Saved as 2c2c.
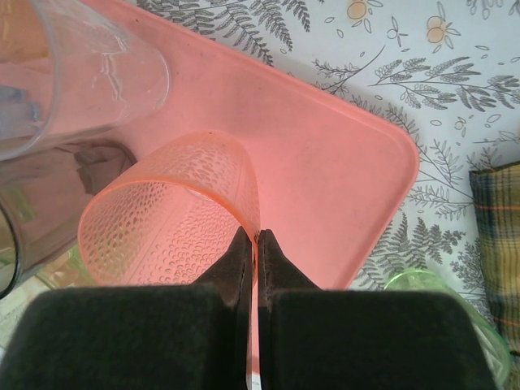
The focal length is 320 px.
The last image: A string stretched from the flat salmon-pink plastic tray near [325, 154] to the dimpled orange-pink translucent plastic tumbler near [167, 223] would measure 5 in.
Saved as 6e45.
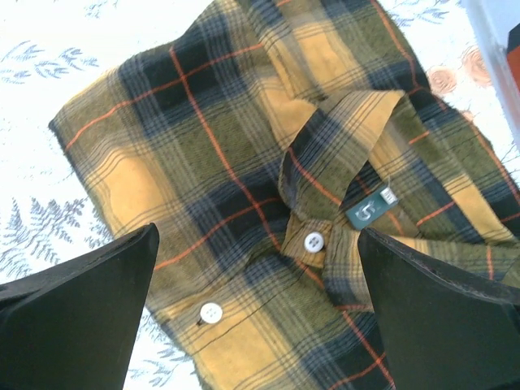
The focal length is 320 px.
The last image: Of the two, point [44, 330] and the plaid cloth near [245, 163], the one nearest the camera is point [44, 330].
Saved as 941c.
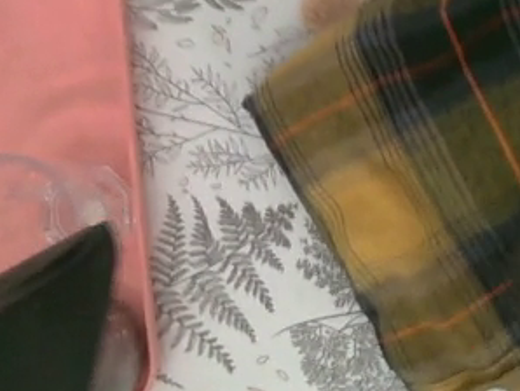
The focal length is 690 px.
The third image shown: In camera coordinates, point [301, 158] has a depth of 12 in.
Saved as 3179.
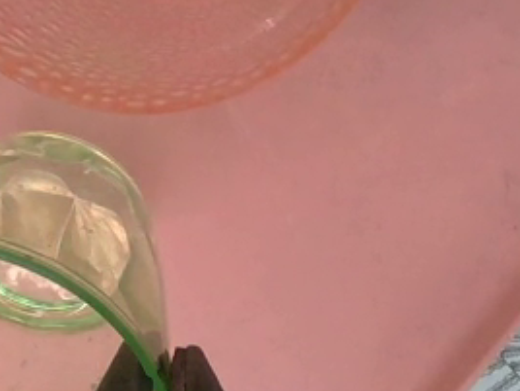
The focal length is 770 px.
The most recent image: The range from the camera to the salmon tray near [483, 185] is 9 in.
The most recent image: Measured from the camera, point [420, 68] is 8 in away.
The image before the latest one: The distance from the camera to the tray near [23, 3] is 14 in.
